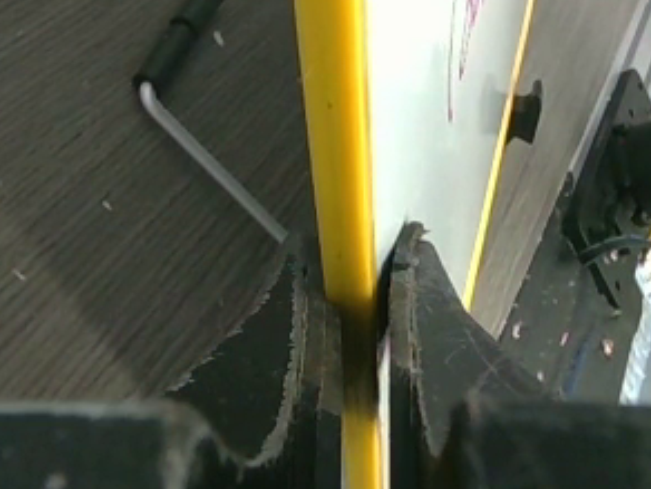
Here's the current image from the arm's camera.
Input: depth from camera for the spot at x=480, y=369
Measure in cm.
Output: Its depth is about 8.9 centimeters.
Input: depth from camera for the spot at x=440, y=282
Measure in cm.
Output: Its depth is about 11.9 centimeters.
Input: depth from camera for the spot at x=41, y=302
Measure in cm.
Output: Its depth is about 23.5 centimeters.
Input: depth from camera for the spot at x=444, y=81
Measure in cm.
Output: Its depth is about 16.6 centimeters.
